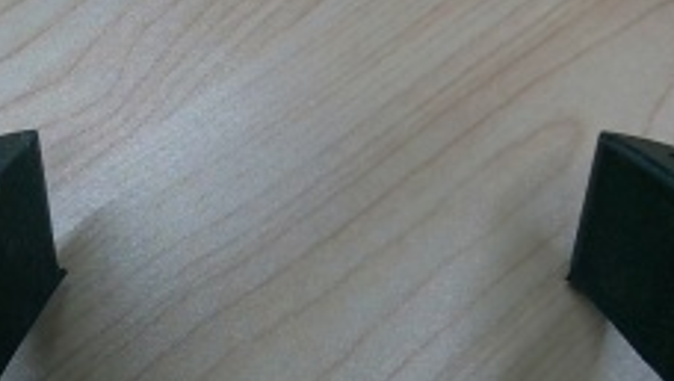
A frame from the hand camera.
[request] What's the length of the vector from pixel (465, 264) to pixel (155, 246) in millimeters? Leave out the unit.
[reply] 51
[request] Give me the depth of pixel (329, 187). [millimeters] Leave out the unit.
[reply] 111
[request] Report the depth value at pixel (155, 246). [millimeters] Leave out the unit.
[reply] 103
